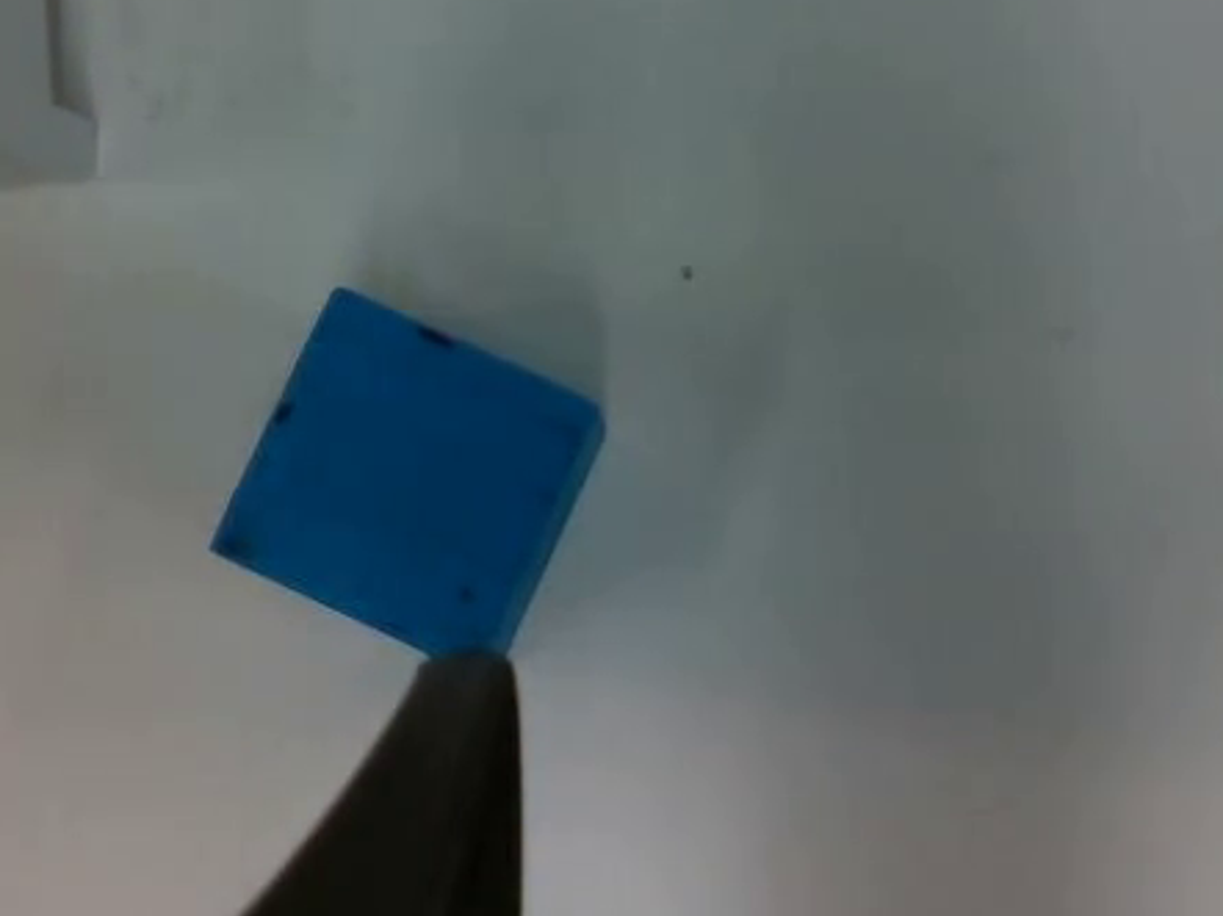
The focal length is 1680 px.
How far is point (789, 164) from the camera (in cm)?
33.6
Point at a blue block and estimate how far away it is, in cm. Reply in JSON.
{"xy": [419, 466], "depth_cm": 28.1}
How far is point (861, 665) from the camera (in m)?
0.321
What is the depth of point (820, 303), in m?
0.332
